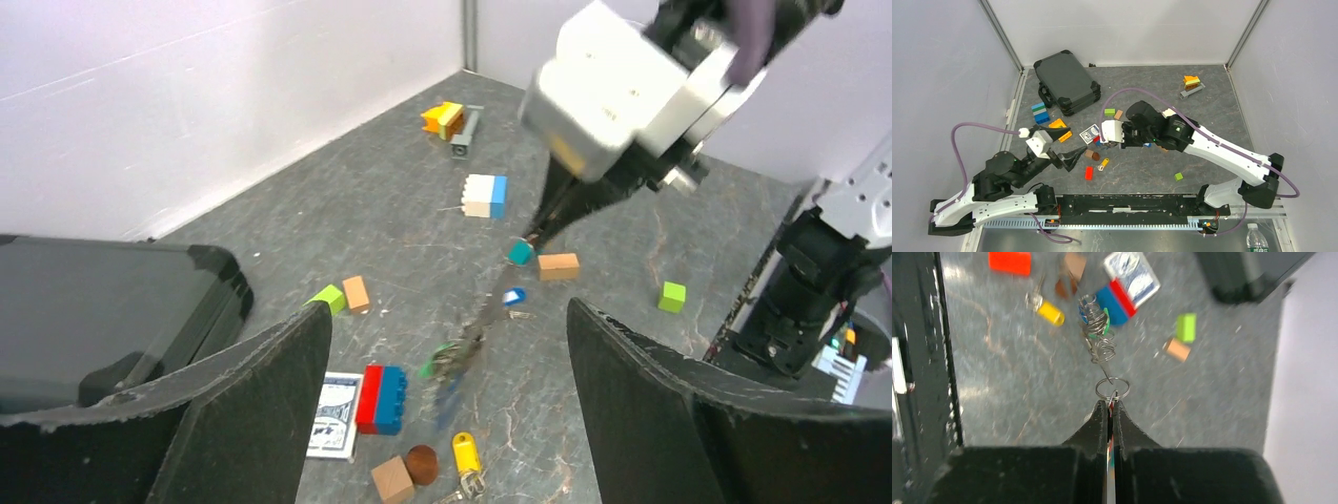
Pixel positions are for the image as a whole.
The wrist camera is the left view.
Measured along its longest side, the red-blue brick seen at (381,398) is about 0.07 meters.
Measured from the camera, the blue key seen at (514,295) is 0.59 meters away.
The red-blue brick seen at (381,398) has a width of 0.05 meters.
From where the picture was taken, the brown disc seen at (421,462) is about 0.42 meters away.
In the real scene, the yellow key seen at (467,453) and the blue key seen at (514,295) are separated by 0.21 meters, point to point.
